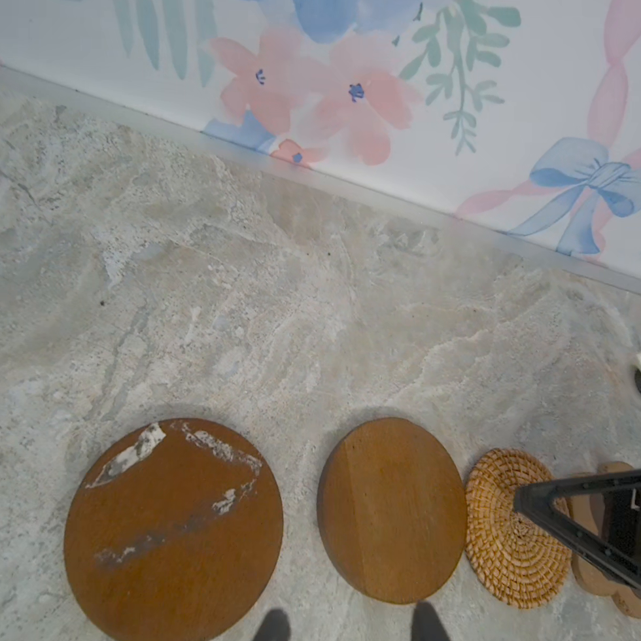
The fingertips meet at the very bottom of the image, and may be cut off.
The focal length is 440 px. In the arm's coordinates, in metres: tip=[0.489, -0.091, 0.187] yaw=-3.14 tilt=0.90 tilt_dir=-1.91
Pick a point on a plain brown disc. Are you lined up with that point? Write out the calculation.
Plain brown disc: pixel (176, 513)
Where the gripper would land if lowered vertically: (220, 591)
Error right in the picture ~ -0.027 m
Error up in the picture ~ 0.036 m
Picture right, in the arm's axes = (cos(yaw), sin(yaw)) = (cos(-3.14), sin(-3.14)) = (-1.000, -0.002)
Picture up, in the arm's axes = (-sin(yaw), cos(yaw)) = (0.002, -1.000)
Move = error right * picture right + error up * picture up = -0.027 * (-1.000, -0.002) + 0.036 * (0.002, -1.000) = (0.027, -0.036) m
New position = tip + move = (0.489, -0.091) + (0.027, -0.036) = (0.516, -0.127) m
Length of the move = sqrt(0.027**2 + (-0.036)**2) = 0.045 m
Lined up (within 0.02 m)? 0.045 >= 0.02, so no
